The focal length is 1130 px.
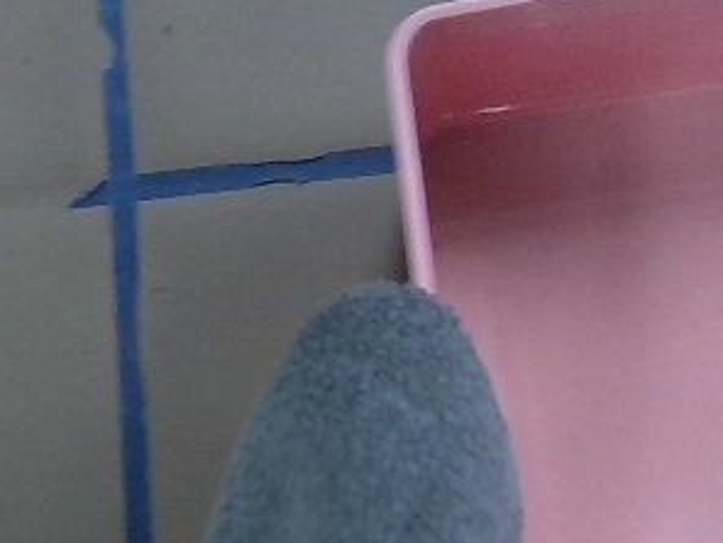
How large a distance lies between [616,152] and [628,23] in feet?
0.253

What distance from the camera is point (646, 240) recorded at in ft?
1.315

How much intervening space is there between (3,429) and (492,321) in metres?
0.180

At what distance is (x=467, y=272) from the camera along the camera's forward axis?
40.1cm

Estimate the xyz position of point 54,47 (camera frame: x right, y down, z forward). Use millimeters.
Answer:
(-115, -84, 415)

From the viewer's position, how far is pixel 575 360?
0.398m

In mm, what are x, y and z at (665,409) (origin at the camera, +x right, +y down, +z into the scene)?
(101, 46, 396)

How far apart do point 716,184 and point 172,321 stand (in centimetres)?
19.4

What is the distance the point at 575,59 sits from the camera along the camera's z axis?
0.359m

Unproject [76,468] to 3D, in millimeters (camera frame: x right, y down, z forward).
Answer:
(-103, 72, 401)

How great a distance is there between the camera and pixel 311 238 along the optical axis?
40.6cm

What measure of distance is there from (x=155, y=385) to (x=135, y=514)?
0.153 feet

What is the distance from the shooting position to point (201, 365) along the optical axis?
403 millimetres

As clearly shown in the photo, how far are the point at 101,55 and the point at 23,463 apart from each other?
15.4 cm

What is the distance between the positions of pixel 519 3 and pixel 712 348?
6.01 inches

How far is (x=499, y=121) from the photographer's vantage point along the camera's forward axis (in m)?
0.405

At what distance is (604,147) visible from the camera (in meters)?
0.404

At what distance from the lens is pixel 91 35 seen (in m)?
0.415
